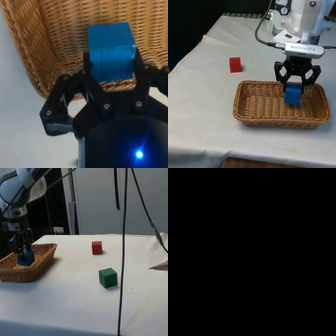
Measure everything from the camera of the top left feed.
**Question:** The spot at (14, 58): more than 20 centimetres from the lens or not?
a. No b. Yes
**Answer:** b.

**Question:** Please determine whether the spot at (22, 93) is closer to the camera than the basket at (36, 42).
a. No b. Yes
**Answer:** a.

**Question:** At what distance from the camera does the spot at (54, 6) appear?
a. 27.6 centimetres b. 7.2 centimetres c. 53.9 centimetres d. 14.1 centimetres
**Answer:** a.

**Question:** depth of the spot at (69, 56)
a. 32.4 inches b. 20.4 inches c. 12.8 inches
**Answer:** c.

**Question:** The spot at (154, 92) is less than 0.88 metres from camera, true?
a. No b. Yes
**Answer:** b.

